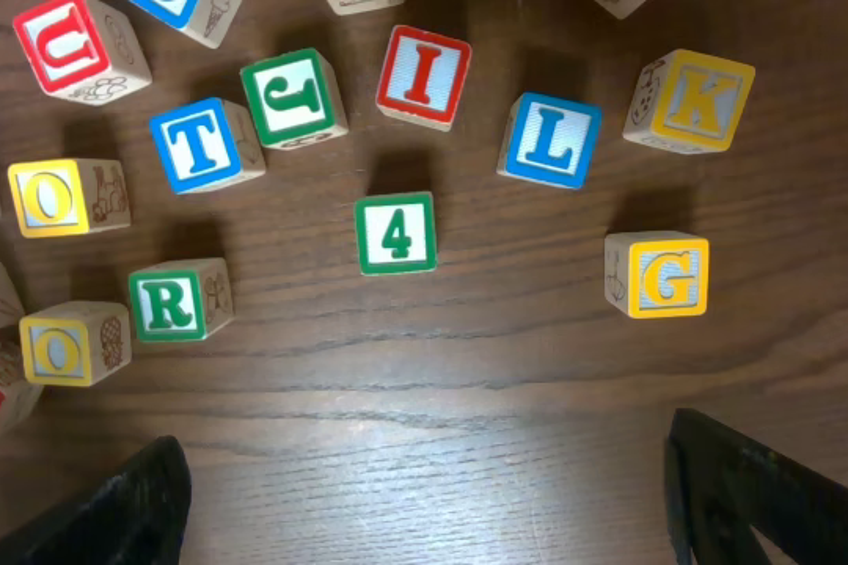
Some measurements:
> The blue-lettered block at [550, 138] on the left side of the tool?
no
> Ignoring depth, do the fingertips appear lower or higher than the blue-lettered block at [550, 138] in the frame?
lower
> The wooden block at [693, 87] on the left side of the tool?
no
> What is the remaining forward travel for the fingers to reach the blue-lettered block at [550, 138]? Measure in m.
0.120 m
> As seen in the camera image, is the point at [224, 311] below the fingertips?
no
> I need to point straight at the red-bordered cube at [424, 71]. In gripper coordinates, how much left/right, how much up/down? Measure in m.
0.004 m to the right and 0.063 m up
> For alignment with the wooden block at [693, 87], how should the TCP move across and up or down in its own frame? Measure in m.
0.100 m to the right and 0.059 m up
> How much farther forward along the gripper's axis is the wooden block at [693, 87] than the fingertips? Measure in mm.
122 mm
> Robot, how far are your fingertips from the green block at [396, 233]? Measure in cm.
11.6 cm
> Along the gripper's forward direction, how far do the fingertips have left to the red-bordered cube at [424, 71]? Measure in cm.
12.8 cm
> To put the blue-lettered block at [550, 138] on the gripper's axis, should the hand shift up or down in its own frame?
up
